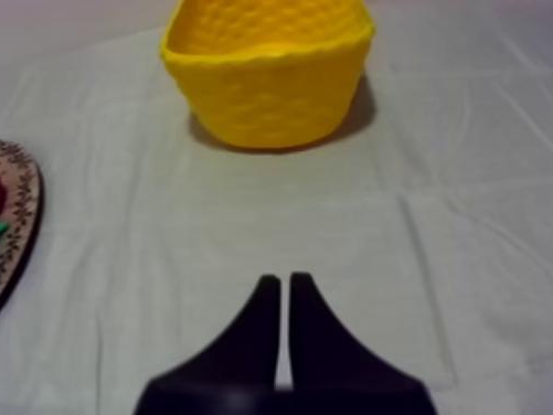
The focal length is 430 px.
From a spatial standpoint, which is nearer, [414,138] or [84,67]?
[414,138]

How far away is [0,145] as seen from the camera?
1.430ft

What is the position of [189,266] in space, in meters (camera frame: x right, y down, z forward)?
(-0.065, 0.044, 0.313)

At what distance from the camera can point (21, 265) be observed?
1.084 ft

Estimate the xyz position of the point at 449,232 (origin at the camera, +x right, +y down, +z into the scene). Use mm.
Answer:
(131, 19, 307)

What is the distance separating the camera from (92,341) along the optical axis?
0.914 ft

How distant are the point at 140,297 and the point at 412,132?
0.907 ft

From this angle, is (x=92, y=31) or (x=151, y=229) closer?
(x=151, y=229)

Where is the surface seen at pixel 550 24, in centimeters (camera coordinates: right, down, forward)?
(42.0, -28.7, 52.2)

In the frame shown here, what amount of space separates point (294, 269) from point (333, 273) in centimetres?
2.8

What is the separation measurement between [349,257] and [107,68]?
16.66 inches

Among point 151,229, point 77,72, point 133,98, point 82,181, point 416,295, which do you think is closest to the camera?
point 416,295

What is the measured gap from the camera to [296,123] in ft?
1.153

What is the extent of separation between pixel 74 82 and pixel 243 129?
1.033 feet

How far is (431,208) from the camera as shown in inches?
12.74

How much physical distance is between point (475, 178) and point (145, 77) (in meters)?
0.392

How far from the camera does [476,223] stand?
30.9 cm

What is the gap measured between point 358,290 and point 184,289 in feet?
0.402

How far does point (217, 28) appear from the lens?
0.465m

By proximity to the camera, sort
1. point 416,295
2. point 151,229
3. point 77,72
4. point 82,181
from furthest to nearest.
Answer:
point 77,72, point 82,181, point 151,229, point 416,295

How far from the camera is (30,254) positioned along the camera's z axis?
1.105 ft

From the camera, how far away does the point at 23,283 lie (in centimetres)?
31.8

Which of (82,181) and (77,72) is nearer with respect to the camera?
(82,181)
